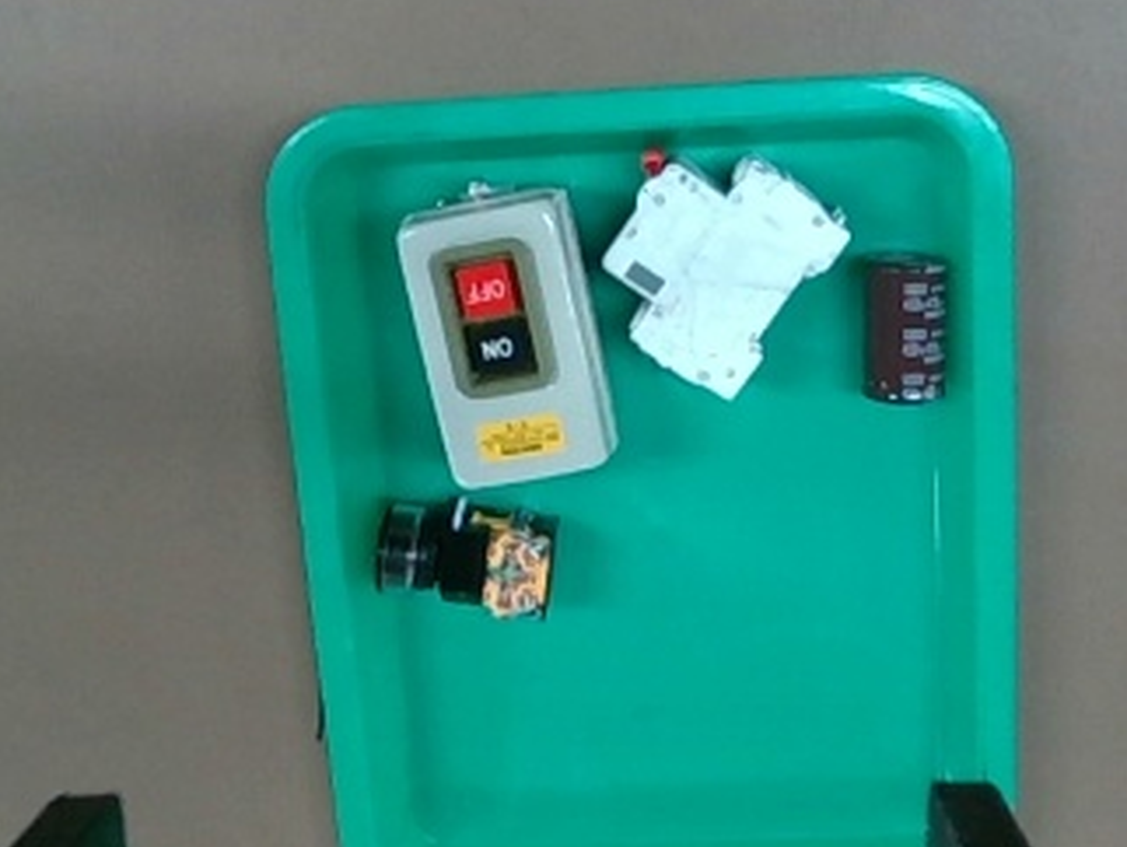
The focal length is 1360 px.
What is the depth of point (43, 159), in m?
0.515
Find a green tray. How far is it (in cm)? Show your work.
Pixel: (698, 750)
Edge pixels: (301, 519), (1012, 497)
Span in pixels = √((1012 - 301)² + (519 - 497)²) = 711 px
Physical span ≈ 26.1 cm
Depth = focal length · physical span / span in pixels = 1360 · 26.1 / 711 = 49.9 cm
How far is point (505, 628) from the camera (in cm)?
54.3
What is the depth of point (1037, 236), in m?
0.499
